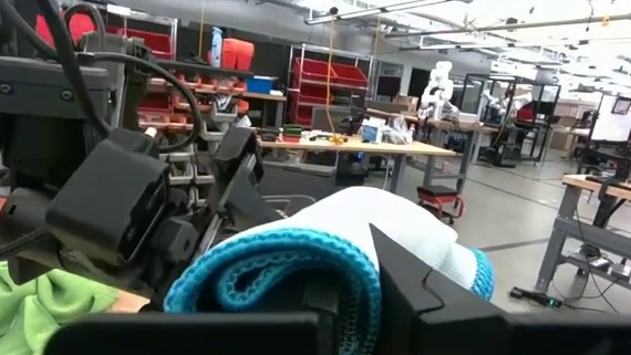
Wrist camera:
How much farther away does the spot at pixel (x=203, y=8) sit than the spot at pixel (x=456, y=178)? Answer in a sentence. The spot at pixel (x=203, y=8) is 2.9 feet farther back.
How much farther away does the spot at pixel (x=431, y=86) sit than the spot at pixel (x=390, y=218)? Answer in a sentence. The spot at pixel (x=431, y=86) is 12.1 feet farther back.
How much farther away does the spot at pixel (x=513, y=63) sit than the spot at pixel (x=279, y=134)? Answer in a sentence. The spot at pixel (x=513, y=63) is 9.8 feet farther back.
